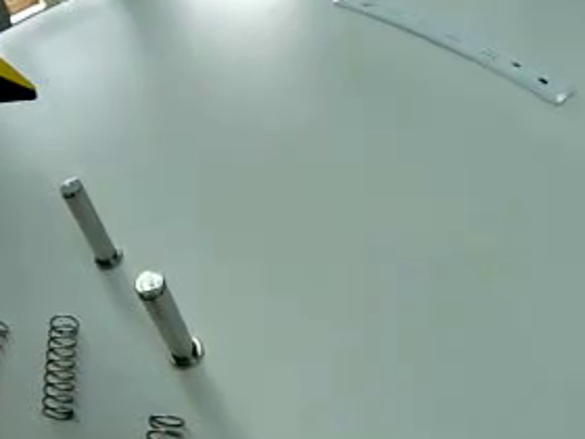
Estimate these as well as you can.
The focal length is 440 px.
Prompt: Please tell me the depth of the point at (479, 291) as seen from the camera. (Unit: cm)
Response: Roughly 21.7 cm from the viewpoint.

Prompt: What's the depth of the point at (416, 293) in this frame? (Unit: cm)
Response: Approximately 21.8 cm.

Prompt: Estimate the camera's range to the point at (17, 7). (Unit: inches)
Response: It's roughly 114.2 in from the lens.

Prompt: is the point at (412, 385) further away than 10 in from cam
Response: no

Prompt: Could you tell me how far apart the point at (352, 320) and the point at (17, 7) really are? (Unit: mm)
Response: roughly 4020 mm

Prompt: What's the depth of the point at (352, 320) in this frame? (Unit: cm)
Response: 20.9 cm from the camera.

